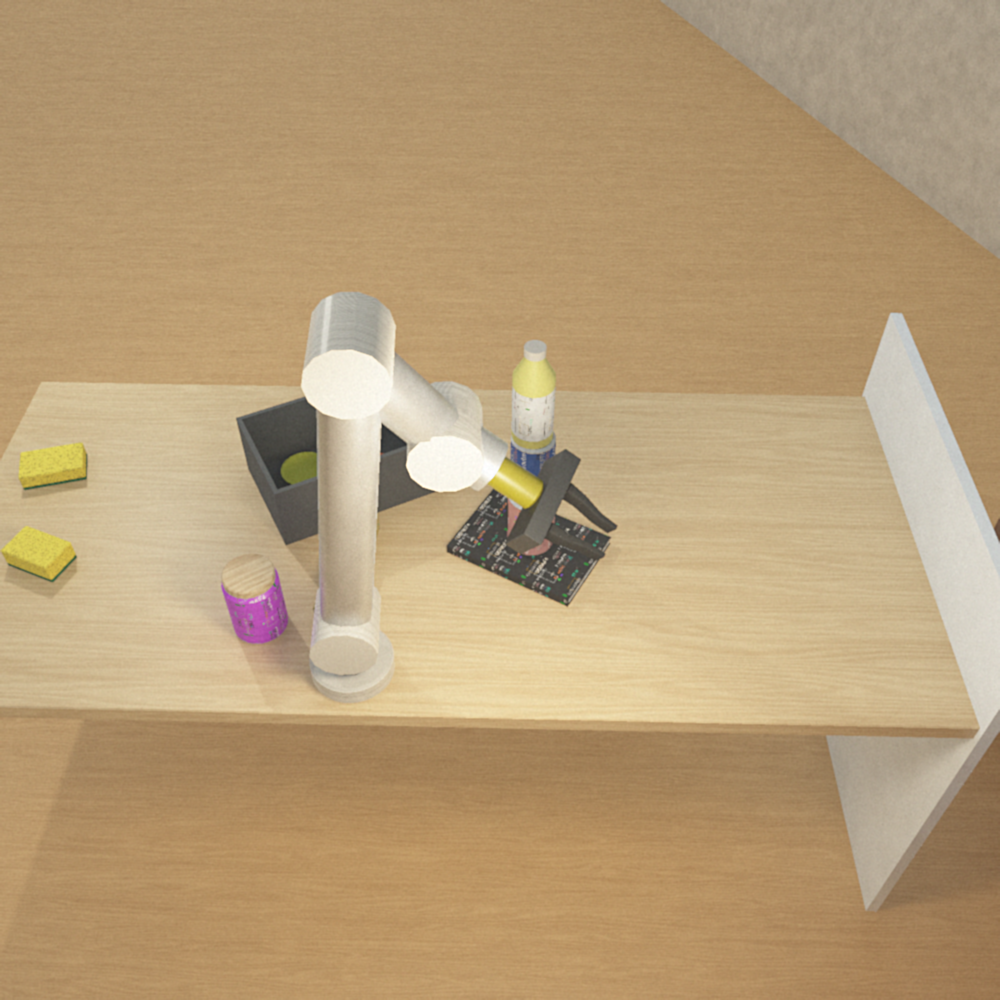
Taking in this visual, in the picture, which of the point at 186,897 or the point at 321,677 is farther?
the point at 186,897

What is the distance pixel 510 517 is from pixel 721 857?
2.773ft

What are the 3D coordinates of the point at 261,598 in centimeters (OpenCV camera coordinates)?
(-34.0, 14.1, 144.8)

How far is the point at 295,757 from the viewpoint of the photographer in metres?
2.076

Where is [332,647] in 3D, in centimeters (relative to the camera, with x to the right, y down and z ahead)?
(-22.5, 19.8, 136.5)

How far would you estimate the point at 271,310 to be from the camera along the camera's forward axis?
10.314ft

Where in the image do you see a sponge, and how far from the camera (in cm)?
(53, 466), 173.8 cm

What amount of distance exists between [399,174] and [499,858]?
8.625 ft

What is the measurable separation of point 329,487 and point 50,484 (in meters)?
0.810

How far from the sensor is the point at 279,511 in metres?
1.598

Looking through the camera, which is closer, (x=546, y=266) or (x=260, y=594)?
(x=260, y=594)

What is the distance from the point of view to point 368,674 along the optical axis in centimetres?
144.2

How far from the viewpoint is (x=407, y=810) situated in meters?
1.997

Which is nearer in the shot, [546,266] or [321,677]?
[321,677]

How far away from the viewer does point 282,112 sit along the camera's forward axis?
13.359ft

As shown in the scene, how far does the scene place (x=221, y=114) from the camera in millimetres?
4058

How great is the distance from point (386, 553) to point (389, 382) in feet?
2.114

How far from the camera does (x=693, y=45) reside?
4.543 m
